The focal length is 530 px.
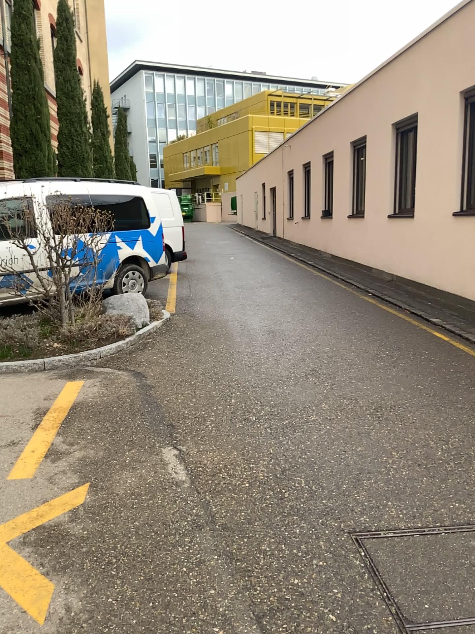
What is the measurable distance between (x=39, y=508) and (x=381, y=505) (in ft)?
5.55

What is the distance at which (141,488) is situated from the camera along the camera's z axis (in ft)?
9.45

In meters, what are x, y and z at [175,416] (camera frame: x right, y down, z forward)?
(-0.45, 0.78, 3.85)

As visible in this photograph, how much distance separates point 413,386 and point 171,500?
257cm

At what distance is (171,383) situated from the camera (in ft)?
14.8

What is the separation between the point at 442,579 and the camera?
7.32 feet

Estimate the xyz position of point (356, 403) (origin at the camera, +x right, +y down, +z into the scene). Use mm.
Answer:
(937, 732, 4117)

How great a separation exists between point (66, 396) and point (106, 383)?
1.30 feet

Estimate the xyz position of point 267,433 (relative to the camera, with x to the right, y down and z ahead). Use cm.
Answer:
(21, 84, 358)

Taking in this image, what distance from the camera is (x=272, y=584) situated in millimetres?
2184

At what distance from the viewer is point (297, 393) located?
169 inches

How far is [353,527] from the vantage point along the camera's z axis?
8.43 ft

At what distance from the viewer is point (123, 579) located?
2199 millimetres

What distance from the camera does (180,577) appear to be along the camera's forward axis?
2.22 meters

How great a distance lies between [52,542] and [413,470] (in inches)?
79.4

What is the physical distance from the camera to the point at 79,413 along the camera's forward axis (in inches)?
153

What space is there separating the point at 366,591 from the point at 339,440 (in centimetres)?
137

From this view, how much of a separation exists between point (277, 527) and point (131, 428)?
1.45 metres
